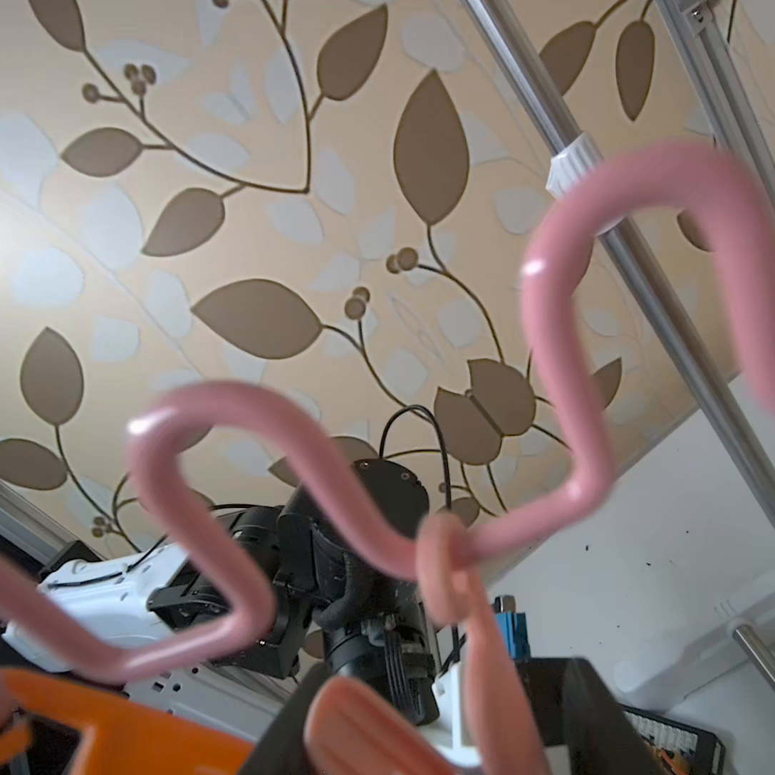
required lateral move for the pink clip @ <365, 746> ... left
